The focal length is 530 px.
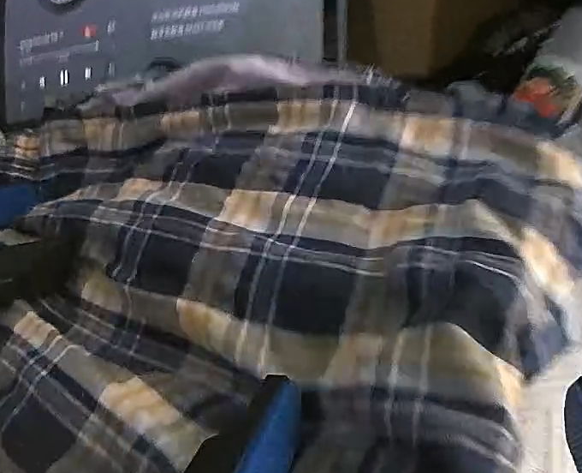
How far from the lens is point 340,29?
0.836 feet

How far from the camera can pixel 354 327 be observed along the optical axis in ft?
0.365

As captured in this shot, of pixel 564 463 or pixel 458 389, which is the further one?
pixel 564 463

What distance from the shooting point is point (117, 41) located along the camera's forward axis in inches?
11.02

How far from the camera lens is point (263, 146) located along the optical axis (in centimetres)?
16.0

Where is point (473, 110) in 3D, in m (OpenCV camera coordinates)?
(0.059, -0.042, 0.162)

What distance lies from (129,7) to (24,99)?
0.093m

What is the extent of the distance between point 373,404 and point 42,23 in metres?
0.310

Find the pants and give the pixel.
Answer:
[302,249]

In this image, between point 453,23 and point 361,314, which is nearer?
point 361,314

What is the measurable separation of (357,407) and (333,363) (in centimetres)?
1.4

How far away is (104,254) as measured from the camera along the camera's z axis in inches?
6.06

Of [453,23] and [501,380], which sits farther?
[453,23]

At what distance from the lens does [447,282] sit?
0.105m

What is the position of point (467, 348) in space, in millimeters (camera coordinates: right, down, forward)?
(32, 21, 90)

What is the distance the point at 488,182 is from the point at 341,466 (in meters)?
0.081

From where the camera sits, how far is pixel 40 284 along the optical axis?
154mm

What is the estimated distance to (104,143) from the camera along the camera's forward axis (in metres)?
0.197
